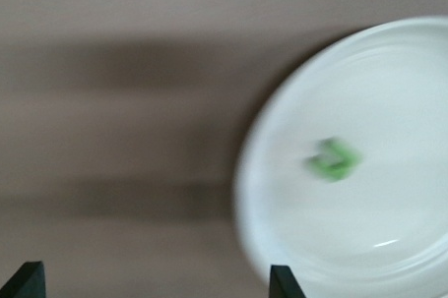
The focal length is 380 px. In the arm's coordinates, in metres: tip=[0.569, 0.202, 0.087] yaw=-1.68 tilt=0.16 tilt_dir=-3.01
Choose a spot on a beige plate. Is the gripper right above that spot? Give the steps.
Beige plate: at (418, 274)
Going straight down, the gripper lands at: (162, 186)
Offset right in the picture ≈ 0.180 m
Offset up in the picture ≈ -0.069 m
Picture right, in the arm's axes = (cos(yaw), sin(yaw)) = (cos(-1.68), sin(-1.68)) = (-0.109, -0.994)
Picture up, in the arm's axes = (-sin(yaw), cos(yaw)) = (0.994, -0.109)
Move = offset right × picture right + offset up × picture up = 0.180 × (-0.109, -0.994) + (-0.069) × (0.994, -0.109) = (-0.088, -0.171) m
Goal = tip + move = (0.569, 0.202) + (-0.088, -0.171) = (0.481, 0.031) m
Length of the move = √((-0.088)² + (-0.171)²) = 0.192 m
Lined up (within 0.02 m)? 0.192 ≥ 0.02, so no
